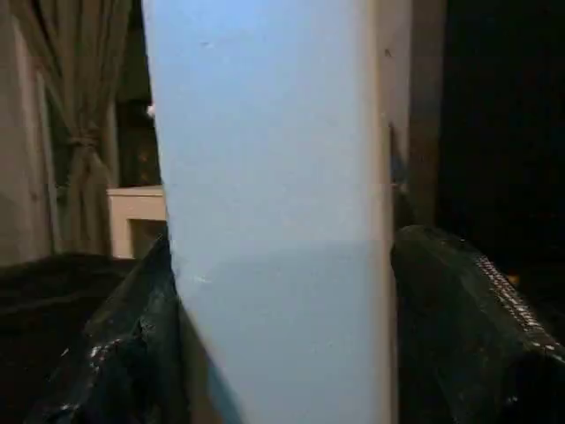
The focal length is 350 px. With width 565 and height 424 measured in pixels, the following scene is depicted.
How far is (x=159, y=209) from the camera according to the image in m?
0.862

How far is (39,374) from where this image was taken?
1.302 feet

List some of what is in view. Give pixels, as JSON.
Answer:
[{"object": "upright leg", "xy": [265, 177]}]
